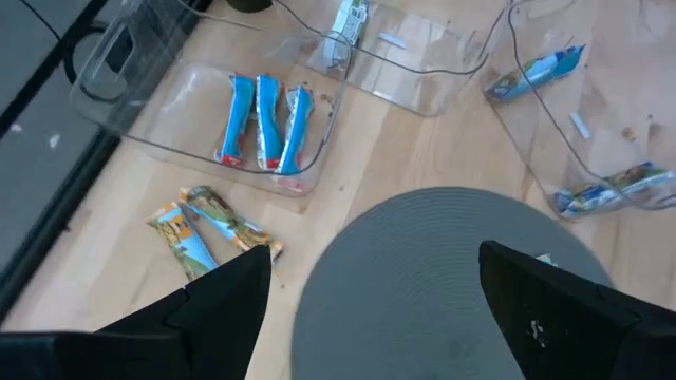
farther object (the spot at pixel (533, 46) | the spot at pixel (566, 217)) = spot at pixel (533, 46)
distance from camera to the spot at pixel (613, 215) (mm) = 416
camera depth of the spot at pixel (126, 118) (mm) = 428
depth to the spot at pixel (620, 234) (mm) = 408
the spot at pixel (515, 102) camera range (mm) = 460
